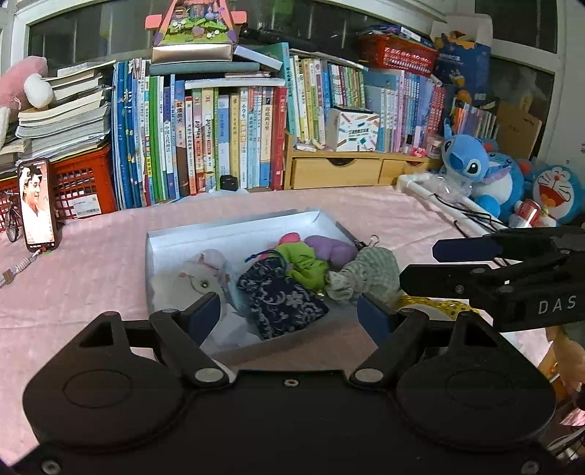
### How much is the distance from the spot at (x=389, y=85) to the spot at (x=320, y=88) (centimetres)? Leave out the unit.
18.6

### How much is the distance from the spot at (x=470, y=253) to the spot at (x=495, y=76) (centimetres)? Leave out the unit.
92.9

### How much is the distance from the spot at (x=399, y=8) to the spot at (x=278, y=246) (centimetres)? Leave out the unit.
83.1

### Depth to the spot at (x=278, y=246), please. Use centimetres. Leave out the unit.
33.4

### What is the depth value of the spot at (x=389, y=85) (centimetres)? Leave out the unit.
59.0

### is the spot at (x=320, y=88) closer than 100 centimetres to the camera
Yes.

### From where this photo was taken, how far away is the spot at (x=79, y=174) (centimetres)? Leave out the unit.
39.0

